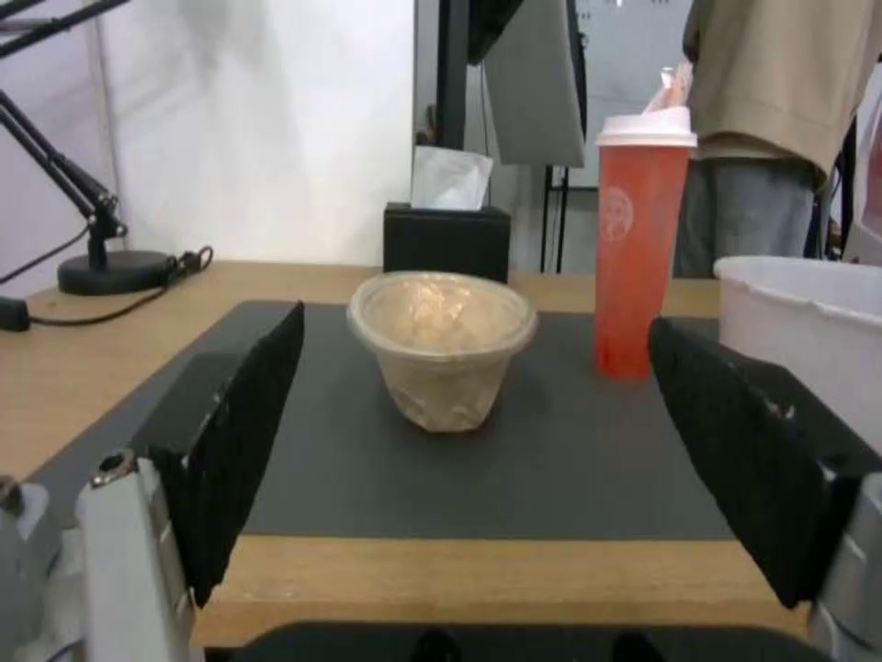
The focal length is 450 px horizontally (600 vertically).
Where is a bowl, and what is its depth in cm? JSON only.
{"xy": [442, 332], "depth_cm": 43.3}
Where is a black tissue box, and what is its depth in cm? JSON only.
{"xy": [424, 240], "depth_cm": 68.4}
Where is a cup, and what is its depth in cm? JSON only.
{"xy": [644, 148], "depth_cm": 37.8}
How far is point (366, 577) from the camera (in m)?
0.239
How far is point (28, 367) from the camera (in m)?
0.416
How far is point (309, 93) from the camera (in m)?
0.787
